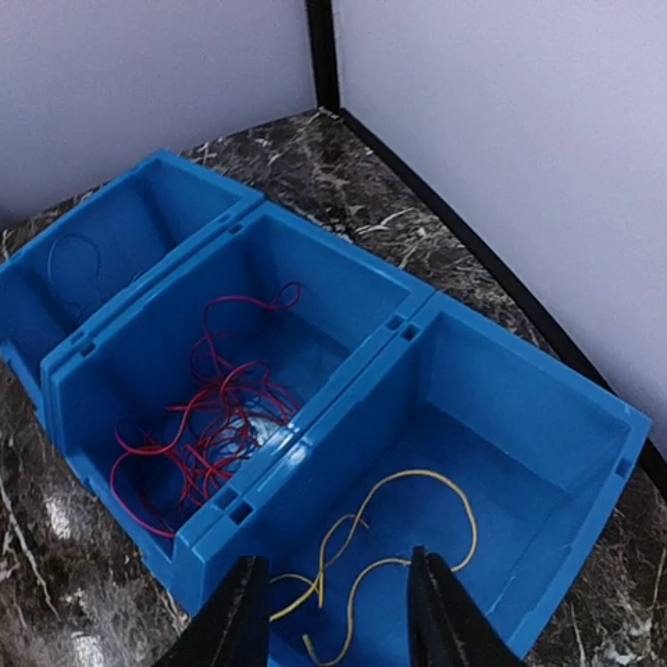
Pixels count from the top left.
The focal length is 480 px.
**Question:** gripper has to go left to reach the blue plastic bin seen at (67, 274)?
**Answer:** yes

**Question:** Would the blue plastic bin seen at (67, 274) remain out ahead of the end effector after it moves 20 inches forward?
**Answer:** no

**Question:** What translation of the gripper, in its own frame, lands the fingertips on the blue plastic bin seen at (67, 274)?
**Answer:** left 9.8 inches, down 1.2 inches, forward 12.2 inches

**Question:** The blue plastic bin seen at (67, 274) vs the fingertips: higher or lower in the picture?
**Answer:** higher

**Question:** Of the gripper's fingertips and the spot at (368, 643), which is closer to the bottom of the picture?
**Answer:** the spot at (368, 643)

